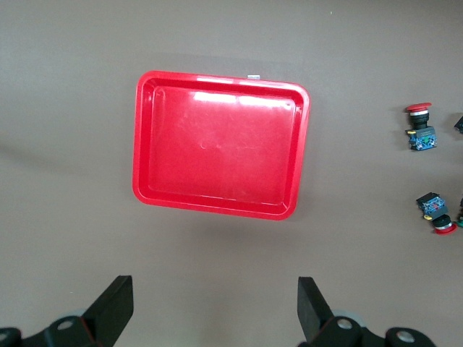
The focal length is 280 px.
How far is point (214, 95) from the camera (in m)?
0.554
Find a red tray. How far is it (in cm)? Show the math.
Pixel: (220, 144)
Endpoints: (134, 135), (303, 153)
Apparent size = sqrt((303 - 134)^2 + (153 - 135)^2) = 170 px
True size ≈ 33.3 cm
Depth = focal length * true size / apparent size = 280 * 33.3 / 170 = 54.8 cm
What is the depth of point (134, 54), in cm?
55.6
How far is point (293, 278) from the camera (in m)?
0.605
